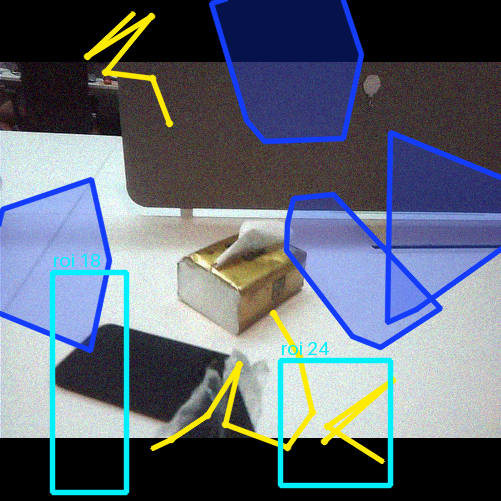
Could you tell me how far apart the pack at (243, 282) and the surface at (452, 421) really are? About 22.9 centimetres.
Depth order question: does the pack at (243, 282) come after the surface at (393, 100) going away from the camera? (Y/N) N.
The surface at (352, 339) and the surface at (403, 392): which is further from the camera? The surface at (352, 339).
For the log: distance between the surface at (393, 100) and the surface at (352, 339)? About 45.2 centimetres.
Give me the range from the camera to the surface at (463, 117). About 67.4 centimetres.
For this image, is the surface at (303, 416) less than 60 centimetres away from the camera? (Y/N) Y.
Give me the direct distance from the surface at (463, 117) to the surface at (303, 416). About 64.2 centimetres.
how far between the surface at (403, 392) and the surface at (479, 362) About 11.4 centimetres.
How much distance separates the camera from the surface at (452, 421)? About 31.4 centimetres.
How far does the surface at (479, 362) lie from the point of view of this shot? About 38.5 centimetres.
